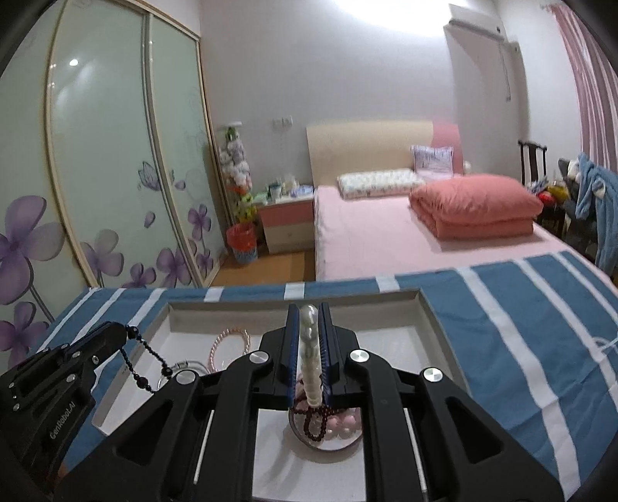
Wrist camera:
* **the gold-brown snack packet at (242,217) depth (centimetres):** Can't see any gold-brown snack packet.
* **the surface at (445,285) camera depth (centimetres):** 29
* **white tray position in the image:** (386,299)
